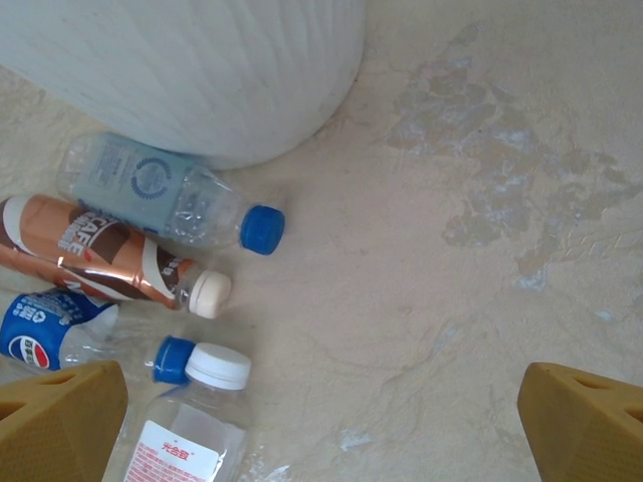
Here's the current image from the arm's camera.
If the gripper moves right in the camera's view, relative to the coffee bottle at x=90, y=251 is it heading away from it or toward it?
away from it
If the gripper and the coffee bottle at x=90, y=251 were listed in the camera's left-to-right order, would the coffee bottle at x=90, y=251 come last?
no
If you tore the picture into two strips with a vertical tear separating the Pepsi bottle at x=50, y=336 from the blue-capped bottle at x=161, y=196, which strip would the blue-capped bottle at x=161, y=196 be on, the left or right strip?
right
